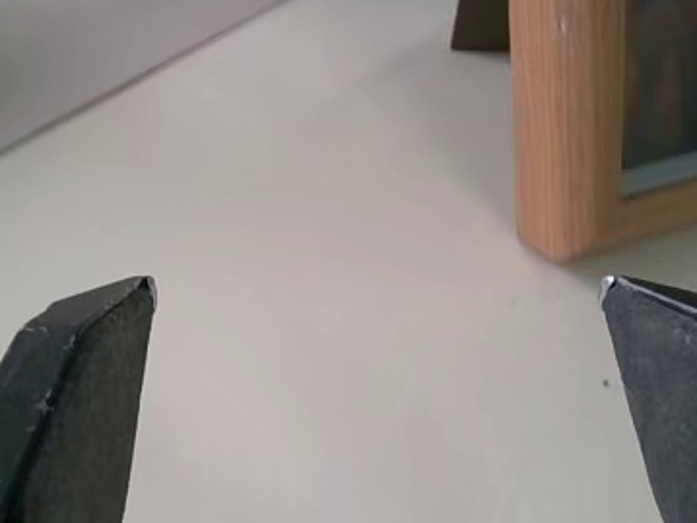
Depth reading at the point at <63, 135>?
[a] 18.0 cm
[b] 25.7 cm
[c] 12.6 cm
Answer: b
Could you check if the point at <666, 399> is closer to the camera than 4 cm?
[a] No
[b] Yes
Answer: a
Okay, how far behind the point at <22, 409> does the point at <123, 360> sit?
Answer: 2.1 cm
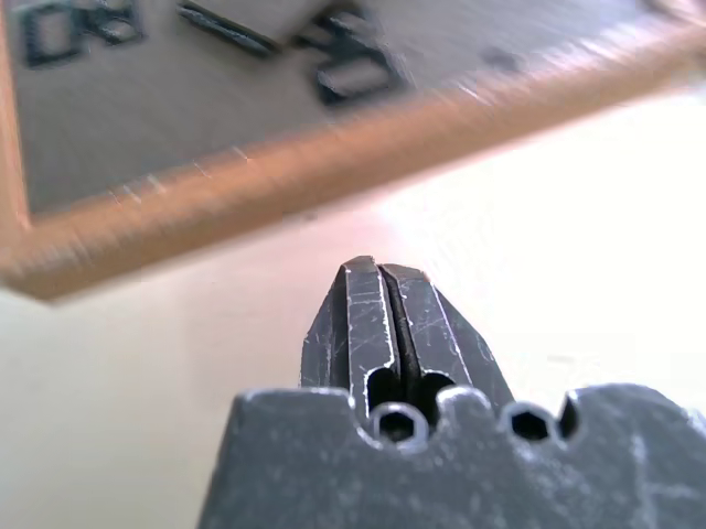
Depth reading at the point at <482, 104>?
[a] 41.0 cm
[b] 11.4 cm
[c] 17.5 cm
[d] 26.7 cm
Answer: b
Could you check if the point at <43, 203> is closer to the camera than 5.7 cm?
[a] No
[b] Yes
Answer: a
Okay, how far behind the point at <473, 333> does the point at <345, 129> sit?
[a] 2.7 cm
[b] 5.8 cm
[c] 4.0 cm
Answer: c
